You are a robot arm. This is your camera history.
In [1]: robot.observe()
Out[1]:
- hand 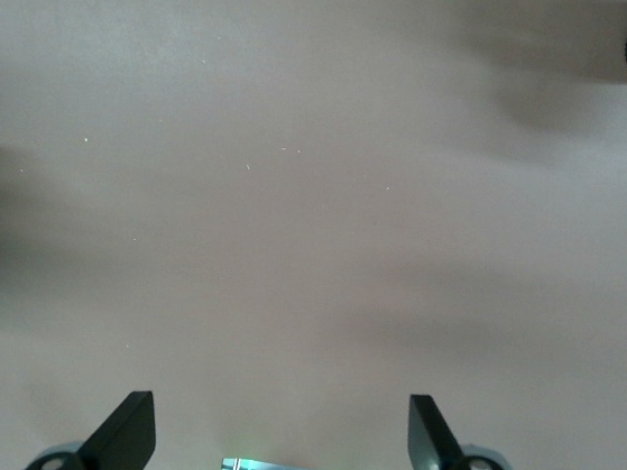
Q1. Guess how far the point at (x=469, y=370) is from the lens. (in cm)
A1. 66 cm

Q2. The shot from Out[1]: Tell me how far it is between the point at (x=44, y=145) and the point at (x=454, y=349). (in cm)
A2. 66 cm

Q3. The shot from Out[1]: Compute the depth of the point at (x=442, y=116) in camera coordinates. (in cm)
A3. 58 cm

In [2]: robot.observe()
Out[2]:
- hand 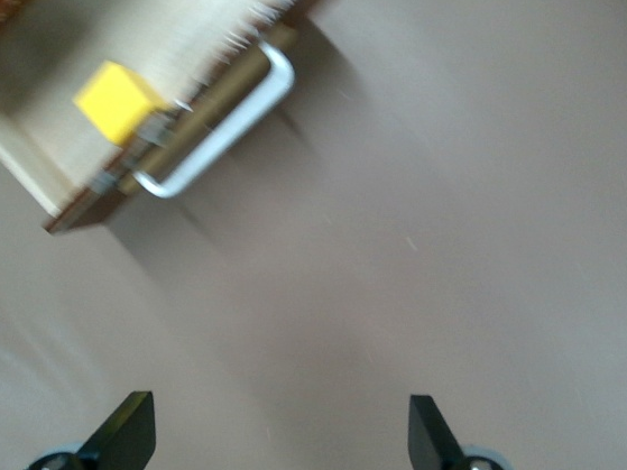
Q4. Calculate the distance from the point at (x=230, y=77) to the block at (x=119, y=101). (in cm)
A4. 10 cm

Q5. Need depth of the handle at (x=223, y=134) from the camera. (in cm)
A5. 39 cm

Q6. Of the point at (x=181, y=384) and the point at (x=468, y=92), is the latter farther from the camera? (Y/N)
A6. N

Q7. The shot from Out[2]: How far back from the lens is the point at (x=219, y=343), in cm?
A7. 56 cm

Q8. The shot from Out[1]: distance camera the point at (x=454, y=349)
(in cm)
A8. 66 cm

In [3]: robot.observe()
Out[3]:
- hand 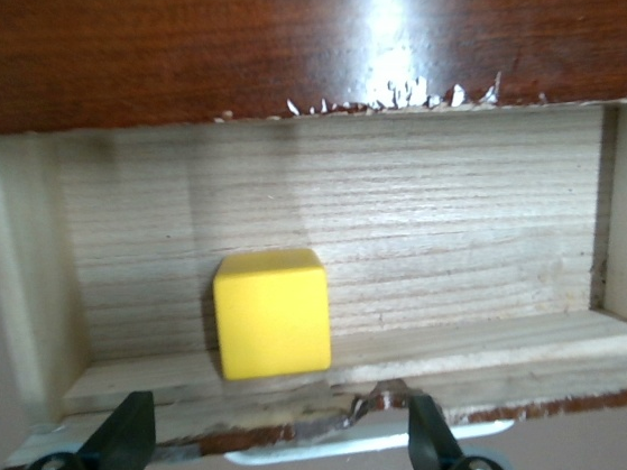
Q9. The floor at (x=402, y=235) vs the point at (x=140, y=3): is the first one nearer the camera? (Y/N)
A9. N

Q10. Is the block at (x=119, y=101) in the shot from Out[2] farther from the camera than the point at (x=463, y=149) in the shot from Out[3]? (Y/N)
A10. Y

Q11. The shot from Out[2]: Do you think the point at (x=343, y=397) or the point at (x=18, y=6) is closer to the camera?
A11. The point at (x=18, y=6)

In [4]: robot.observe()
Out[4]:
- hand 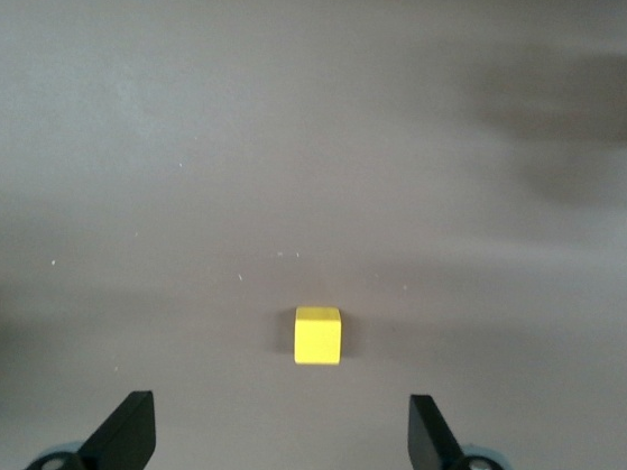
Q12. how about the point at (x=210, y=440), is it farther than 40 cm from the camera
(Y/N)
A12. Y

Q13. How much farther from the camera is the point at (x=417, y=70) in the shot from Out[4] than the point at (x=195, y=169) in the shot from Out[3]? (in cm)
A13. 25 cm

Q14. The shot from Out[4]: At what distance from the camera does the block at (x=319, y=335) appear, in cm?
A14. 46 cm

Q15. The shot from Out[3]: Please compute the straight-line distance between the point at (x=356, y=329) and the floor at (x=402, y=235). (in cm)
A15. 6 cm

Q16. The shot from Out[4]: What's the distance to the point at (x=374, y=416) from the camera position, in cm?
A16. 53 cm

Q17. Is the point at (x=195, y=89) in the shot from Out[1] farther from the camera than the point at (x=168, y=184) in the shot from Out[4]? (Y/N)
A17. Y

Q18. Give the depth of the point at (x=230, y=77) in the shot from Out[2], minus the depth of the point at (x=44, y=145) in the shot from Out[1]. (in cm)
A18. -22 cm

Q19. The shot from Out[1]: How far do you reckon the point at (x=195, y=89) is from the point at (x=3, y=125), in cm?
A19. 27 cm

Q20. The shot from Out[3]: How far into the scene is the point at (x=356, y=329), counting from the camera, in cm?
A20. 25 cm

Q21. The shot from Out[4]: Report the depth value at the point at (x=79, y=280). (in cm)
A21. 51 cm

